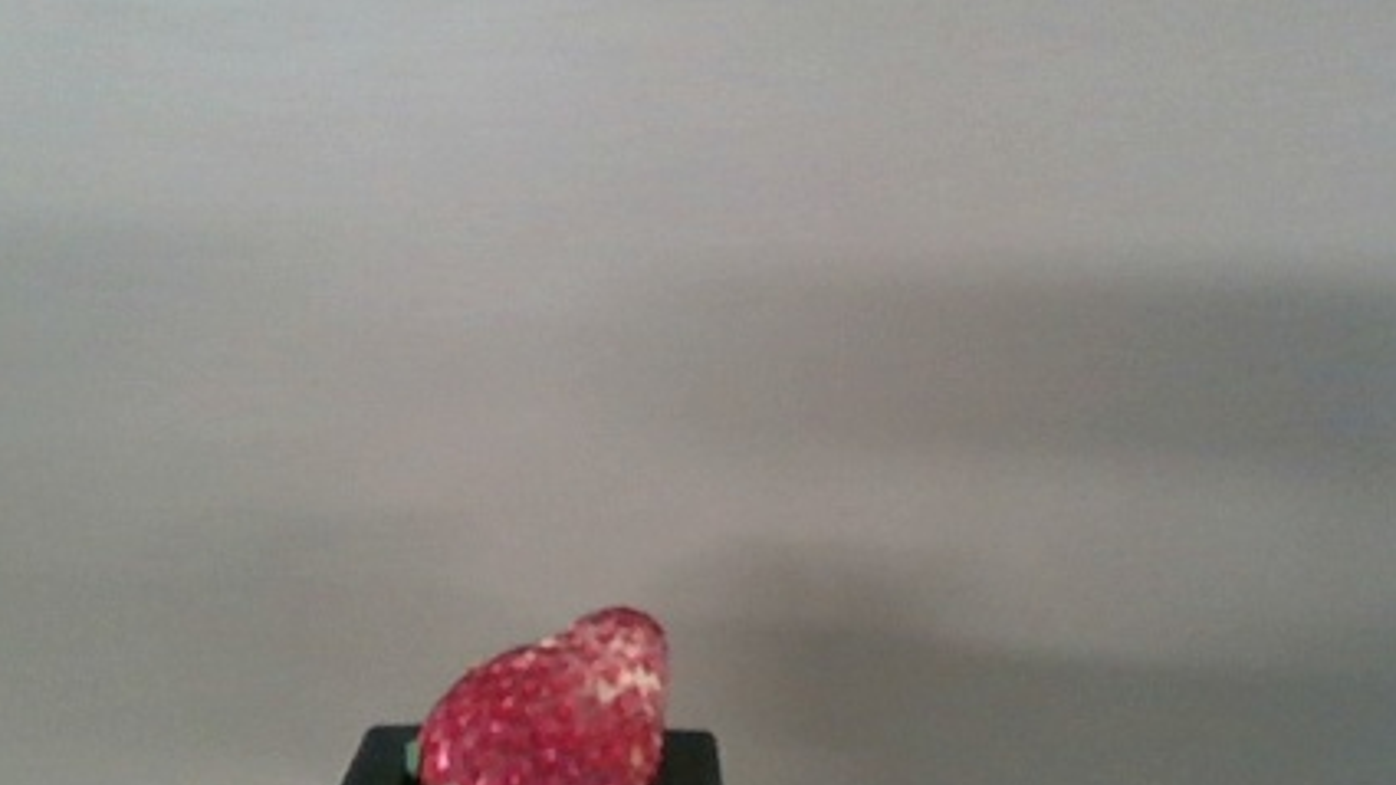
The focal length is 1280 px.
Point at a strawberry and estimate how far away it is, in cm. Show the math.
Position in the image: (537, 757)
Edge pixels: (410, 763), (656, 782)
Apparent size = √((656 - 410)² + (782 - 763)²) = 247 px
Physical size ≈ 2.8 cm
Distance from the camera = focal length × physical size / apparent size = 1280 × 2.8 / 247 = 14.5 cm
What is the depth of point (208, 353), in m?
0.235
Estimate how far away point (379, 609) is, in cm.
23.9
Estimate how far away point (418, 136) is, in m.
0.221
